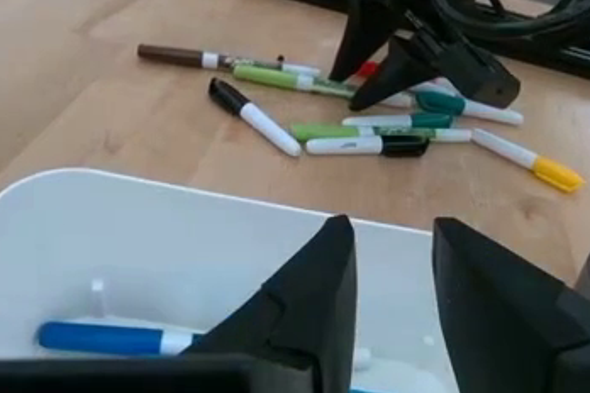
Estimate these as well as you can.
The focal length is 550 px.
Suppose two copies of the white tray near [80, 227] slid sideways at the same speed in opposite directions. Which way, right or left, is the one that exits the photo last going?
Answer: right
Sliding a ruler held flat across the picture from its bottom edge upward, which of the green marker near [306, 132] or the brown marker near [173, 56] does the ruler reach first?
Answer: the green marker
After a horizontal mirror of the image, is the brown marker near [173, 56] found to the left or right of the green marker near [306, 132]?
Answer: right
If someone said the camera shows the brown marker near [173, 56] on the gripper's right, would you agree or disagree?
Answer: disagree
